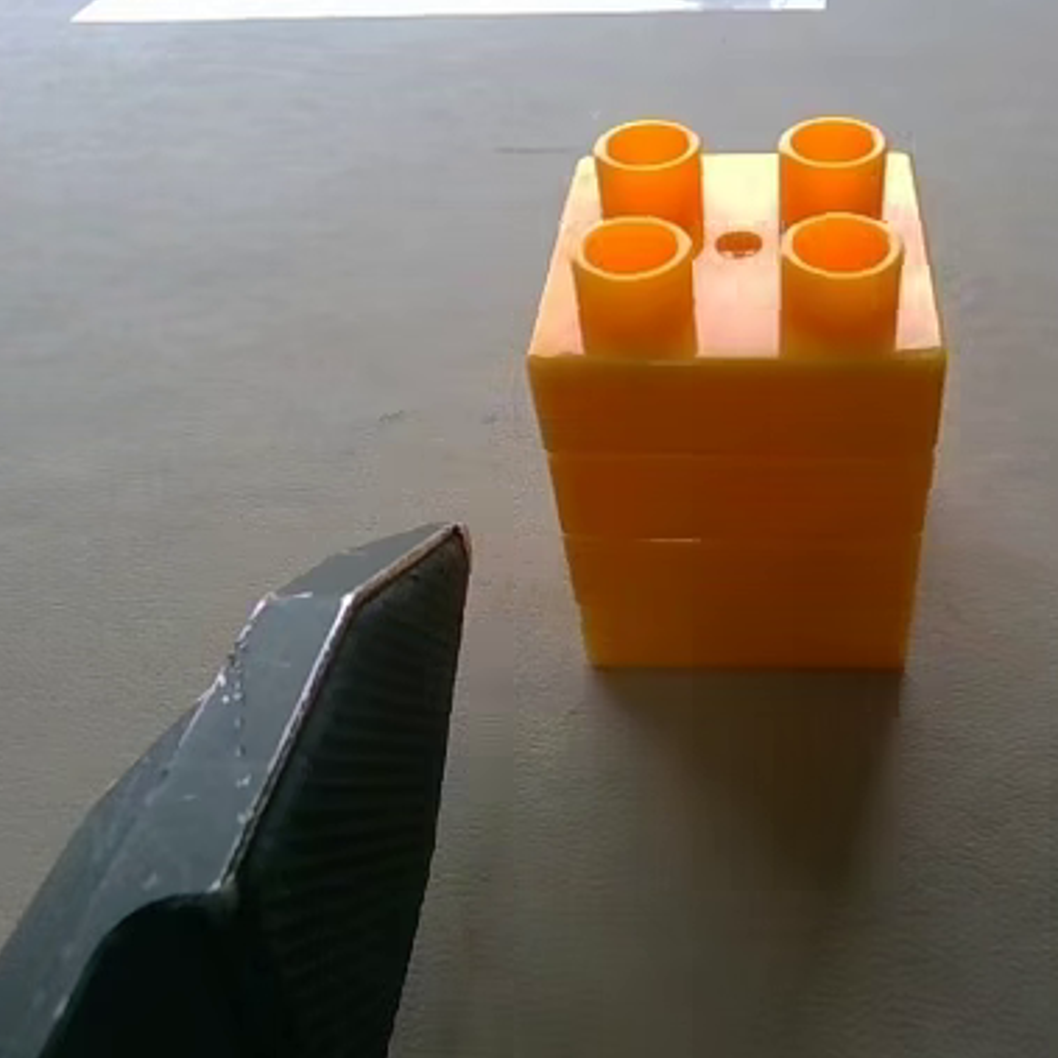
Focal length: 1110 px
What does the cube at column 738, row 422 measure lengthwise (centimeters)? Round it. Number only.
5
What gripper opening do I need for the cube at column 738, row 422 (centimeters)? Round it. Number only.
3
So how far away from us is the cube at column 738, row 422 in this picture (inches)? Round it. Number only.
4
